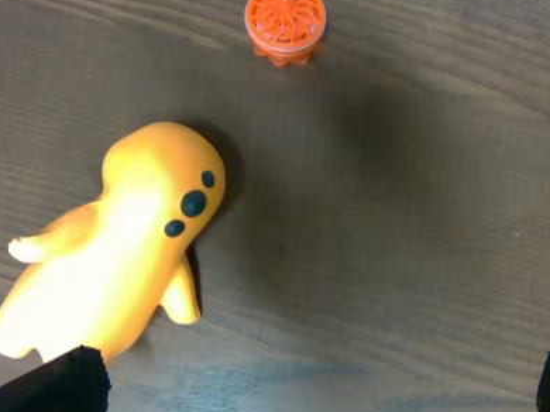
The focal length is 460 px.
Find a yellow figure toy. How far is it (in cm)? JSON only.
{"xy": [107, 271], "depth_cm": 21.2}
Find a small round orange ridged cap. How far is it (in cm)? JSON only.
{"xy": [286, 7], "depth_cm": 28.9}
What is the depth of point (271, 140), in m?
0.29
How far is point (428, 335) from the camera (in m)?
0.27
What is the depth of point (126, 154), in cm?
22.6
